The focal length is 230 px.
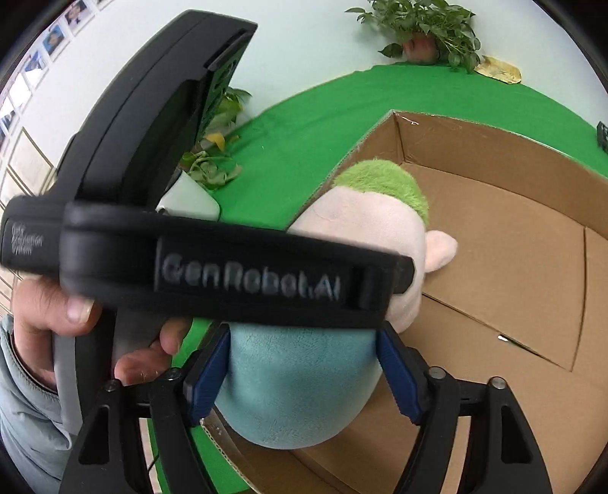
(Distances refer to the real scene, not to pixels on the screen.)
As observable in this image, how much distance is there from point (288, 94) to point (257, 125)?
0.286 meters

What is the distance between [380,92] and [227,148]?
1.234 ft

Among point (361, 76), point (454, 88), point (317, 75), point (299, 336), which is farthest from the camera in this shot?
point (317, 75)

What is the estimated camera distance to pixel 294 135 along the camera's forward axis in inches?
14.80

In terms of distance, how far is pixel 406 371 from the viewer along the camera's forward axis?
71 mm

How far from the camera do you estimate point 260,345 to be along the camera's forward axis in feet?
0.281

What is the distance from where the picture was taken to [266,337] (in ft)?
0.279

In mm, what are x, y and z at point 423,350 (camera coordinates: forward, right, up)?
(130, 78, -58)

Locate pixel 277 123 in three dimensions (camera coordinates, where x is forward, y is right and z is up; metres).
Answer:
(0.458, -0.059, 0.311)

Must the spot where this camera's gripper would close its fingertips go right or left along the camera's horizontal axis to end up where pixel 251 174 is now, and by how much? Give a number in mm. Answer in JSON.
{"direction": "left", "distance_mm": 85}

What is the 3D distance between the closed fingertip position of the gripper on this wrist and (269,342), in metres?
0.047

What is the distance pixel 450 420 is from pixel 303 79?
2.916 ft

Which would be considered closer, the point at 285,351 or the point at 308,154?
the point at 285,351

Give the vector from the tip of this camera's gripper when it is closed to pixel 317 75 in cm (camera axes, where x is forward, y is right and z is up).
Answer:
(49.3, 4.6, 68.6)

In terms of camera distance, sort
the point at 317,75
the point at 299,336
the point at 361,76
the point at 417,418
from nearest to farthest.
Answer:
the point at 417,418, the point at 299,336, the point at 361,76, the point at 317,75

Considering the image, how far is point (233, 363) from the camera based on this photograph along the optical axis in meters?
0.091

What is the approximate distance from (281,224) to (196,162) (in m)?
0.369

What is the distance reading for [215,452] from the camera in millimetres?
130

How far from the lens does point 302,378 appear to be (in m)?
0.087

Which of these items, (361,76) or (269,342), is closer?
(269,342)

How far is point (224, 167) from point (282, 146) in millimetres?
136

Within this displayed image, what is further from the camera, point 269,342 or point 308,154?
point 308,154

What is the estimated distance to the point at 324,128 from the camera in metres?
0.348

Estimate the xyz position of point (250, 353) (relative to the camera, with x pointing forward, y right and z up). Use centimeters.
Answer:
(8.7, -2.1, -3.7)

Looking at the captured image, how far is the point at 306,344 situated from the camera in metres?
0.084

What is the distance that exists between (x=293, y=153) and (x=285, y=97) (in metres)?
0.521

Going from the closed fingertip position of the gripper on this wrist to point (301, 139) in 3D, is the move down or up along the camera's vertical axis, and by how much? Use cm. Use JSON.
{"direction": "up", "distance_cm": 24.1}
